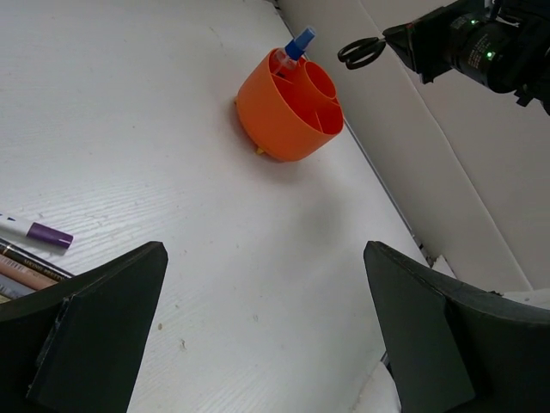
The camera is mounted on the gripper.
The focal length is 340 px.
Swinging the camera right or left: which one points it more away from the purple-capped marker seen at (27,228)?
right
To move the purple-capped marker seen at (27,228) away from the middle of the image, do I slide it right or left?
left
